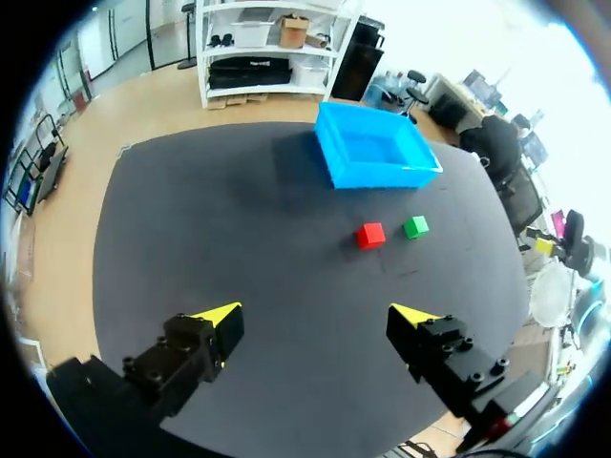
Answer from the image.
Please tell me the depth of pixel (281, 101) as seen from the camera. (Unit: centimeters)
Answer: About 148.4 centimeters
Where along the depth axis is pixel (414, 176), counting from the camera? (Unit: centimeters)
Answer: About 33.8 centimeters
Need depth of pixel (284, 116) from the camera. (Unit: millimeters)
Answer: About 1405 millimeters
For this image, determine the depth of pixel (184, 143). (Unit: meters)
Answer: About 0.300 meters
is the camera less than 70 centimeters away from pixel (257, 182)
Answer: Yes
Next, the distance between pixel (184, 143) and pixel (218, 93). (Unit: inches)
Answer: About 57.0 inches
